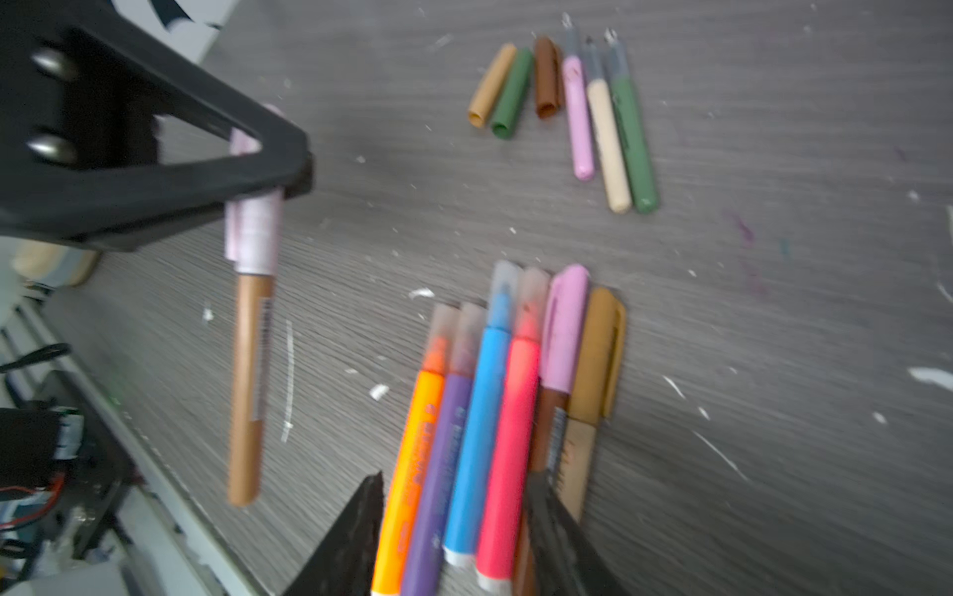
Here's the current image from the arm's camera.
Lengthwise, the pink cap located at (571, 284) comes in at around 5.8 centimeters.
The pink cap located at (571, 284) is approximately 1.7 centimeters in width.
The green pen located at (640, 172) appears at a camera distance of 17.3 centimeters.
